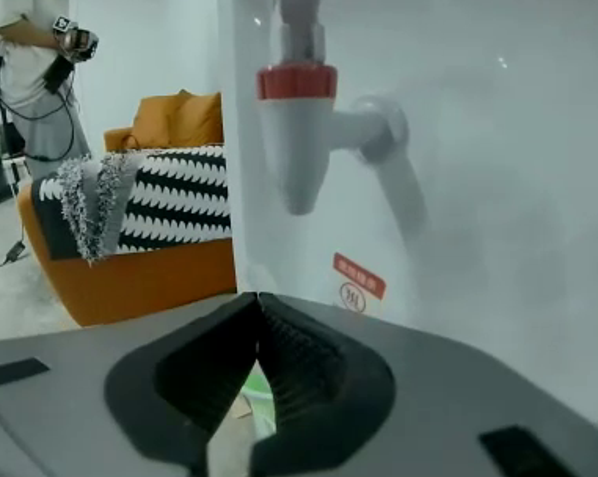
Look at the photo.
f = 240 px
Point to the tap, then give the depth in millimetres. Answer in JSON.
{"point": [299, 112], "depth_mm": 63}
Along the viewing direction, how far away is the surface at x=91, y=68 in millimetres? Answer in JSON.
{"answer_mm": 1394}
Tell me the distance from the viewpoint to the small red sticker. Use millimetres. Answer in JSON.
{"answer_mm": 128}
